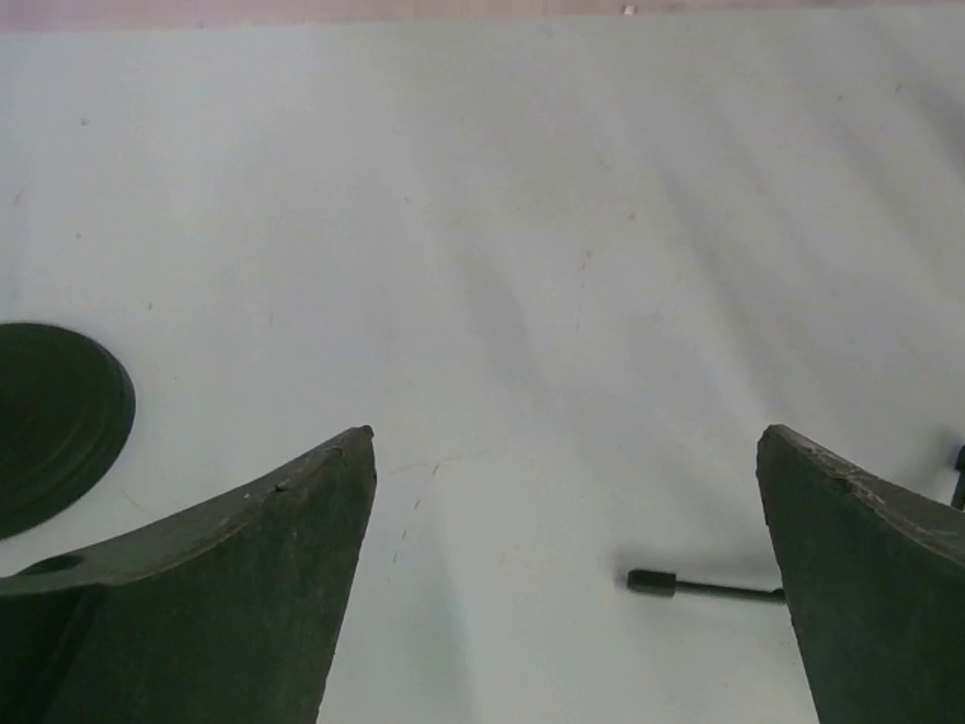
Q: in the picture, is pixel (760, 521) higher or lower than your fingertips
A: lower
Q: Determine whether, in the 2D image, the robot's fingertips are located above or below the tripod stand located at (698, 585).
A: above
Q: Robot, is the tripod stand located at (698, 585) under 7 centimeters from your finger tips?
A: no
